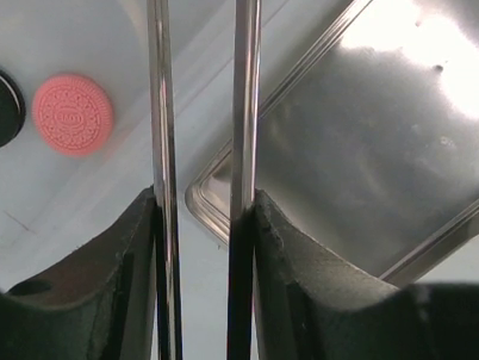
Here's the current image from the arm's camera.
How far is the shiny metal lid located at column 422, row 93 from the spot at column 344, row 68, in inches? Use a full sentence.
The shiny metal lid located at column 422, row 93 and the spot at column 344, row 68 sit about 1.5 in from each other.
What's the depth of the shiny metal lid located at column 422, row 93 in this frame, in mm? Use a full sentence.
The camera is separated from the shiny metal lid located at column 422, row 93 by 216 mm.
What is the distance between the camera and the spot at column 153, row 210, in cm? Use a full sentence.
Relative to the camera, the spot at column 153, row 210 sits at a depth of 12.2 cm.
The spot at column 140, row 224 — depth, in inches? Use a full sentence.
The camera sees the spot at column 140, row 224 at a depth of 4.3 in.
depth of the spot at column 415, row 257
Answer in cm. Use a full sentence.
From where the picture was taken, the spot at column 415, row 257 is about 25.4 cm away.
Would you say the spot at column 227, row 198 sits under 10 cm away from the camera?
No
